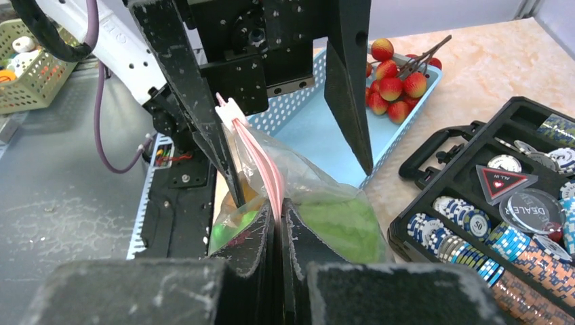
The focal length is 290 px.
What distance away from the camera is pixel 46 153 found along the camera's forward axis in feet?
1.965

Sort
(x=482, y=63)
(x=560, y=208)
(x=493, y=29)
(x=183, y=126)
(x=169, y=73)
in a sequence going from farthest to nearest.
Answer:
(x=493, y=29) > (x=482, y=63) > (x=183, y=126) > (x=560, y=208) > (x=169, y=73)

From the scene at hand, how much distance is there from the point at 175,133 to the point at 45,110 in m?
0.430

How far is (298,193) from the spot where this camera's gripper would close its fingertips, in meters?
0.015

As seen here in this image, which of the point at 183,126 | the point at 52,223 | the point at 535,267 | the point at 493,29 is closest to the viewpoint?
the point at 535,267

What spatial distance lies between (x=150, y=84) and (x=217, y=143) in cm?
32.1

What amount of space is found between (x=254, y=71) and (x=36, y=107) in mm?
735

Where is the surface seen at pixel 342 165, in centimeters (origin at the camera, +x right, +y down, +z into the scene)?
(9.2, 0.2, 49.8)

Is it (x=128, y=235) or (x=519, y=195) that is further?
(x=128, y=235)

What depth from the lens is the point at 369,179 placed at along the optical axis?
0.438 m

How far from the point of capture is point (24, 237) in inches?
19.40

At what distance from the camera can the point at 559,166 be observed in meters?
0.388

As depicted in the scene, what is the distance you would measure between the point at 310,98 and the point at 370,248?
1.434ft

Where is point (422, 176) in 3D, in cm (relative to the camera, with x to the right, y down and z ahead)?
(19.5, 1.7, 42.3)

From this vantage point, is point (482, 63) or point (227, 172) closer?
point (227, 172)

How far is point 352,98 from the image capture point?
0.174m

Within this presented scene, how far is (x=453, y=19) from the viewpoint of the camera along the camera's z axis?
0.715 m

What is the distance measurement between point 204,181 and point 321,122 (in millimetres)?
239

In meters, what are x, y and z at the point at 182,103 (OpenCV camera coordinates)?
(-0.058, -0.034, 0.161)

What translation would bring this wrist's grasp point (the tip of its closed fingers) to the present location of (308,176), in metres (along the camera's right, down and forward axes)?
(0.016, -0.014, 0.021)

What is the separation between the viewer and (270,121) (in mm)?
525

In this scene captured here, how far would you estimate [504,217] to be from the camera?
362 millimetres

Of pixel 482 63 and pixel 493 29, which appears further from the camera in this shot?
pixel 493 29

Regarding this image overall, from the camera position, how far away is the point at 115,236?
1.555 ft

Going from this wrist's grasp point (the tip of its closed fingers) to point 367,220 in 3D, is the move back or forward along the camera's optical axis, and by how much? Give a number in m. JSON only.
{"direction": "forward", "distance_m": 0.054}

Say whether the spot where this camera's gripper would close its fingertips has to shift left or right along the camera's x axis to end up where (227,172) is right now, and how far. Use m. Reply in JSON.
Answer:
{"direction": "left", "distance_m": 0.030}

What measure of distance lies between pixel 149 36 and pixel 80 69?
2.602ft
